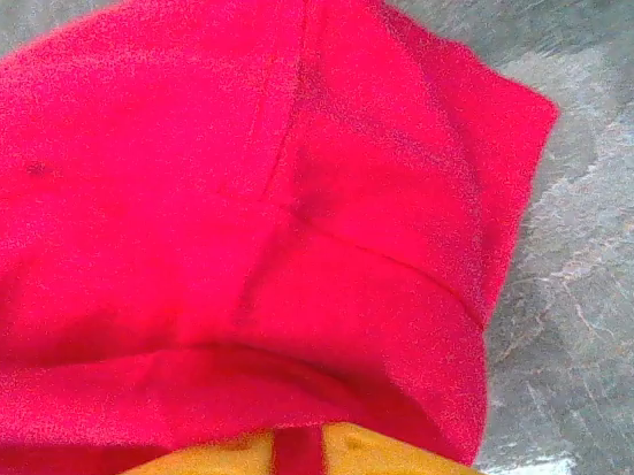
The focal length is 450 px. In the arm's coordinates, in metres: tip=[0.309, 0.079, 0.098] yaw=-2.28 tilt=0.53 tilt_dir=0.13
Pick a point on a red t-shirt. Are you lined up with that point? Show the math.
Red t-shirt: at (214, 196)
Where the gripper would land: (387, 342)
Gap right in the picture ≈ -0.041 m
Gap up in the picture ≈ 0.053 m
Picture right, in the arm's axes = (cos(yaw), sin(yaw)) = (cos(-2.28), sin(-2.28)) = (-0.651, -0.759)
Picture up, in the arm's axes = (-sin(yaw), cos(yaw)) = (0.759, -0.651)
Move = gap right · picture right + gap up · picture up = -0.041 · (-0.651, -0.759) + 0.053 · (0.759, -0.651) = (0.067, -0.003) m
Target = tip + move = (0.309, 0.079) + (0.067, -0.003) = (0.376, 0.076) m
Distance to move = √(0.067² + (-0.003)²) = 0.067 m
Lined up (within 0.02 m)? 0.067 ≥ 0.02, so no
